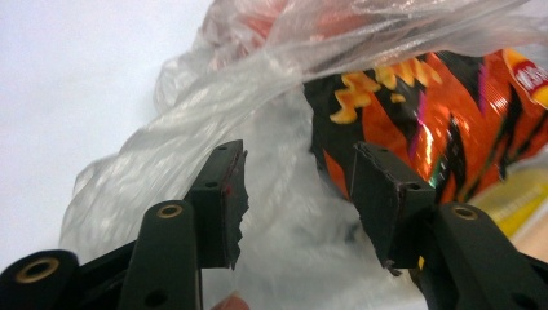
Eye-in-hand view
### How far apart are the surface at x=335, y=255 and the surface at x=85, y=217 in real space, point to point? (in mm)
about 150 millimetres

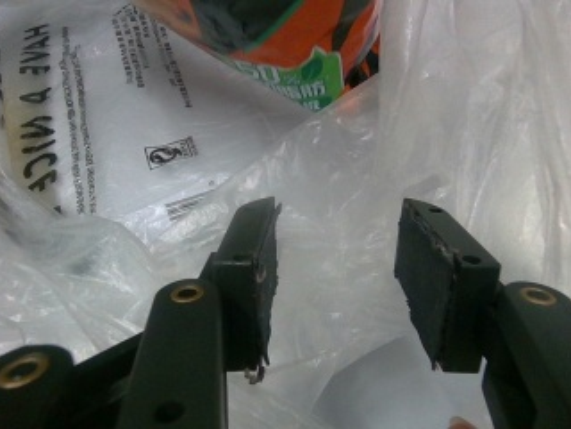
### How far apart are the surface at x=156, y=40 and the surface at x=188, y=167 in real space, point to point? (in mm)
about 109 millimetres

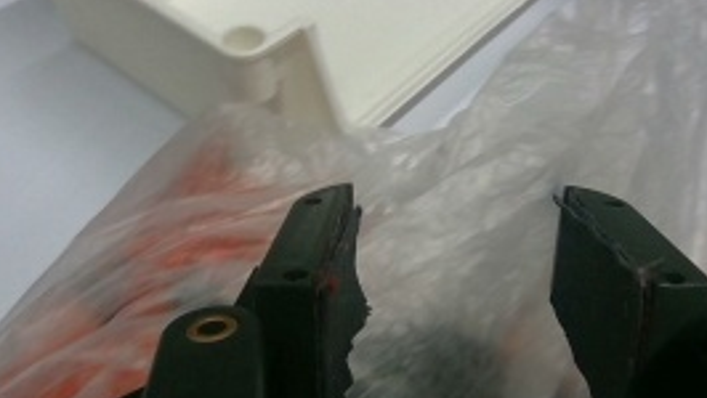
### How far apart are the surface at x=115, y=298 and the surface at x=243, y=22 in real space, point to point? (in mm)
about 227 millimetres

